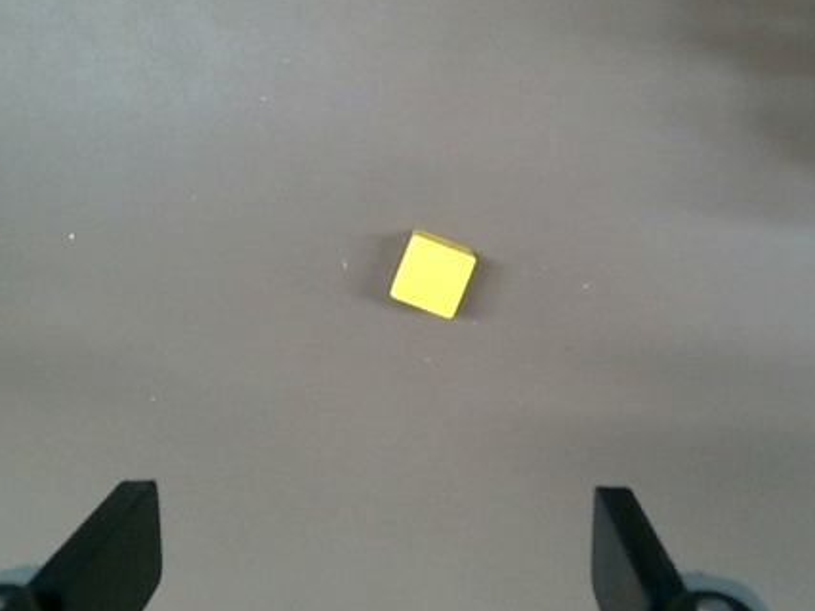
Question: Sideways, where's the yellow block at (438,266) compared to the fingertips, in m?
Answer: Around 0.018 m right.

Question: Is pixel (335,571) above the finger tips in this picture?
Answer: No.

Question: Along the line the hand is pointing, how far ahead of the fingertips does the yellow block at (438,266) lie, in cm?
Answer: 37.8 cm more.

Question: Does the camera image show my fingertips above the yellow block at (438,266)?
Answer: No.

